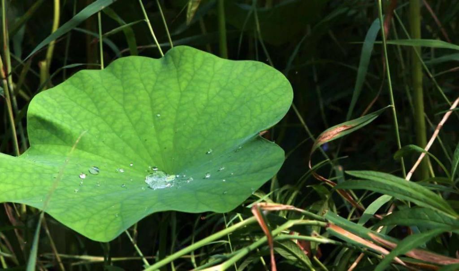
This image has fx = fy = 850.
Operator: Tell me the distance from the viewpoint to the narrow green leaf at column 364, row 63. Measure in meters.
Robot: 1.262 m.
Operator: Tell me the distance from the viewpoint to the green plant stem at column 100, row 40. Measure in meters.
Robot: 1.333 m.
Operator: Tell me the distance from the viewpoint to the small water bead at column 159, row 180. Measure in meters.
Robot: 1.145 m.
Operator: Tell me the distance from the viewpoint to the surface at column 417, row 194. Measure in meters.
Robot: 1.020 m.
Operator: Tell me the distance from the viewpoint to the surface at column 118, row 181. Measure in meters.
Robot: 1.130 m.
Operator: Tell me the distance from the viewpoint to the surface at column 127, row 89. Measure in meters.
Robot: 1.254 m.
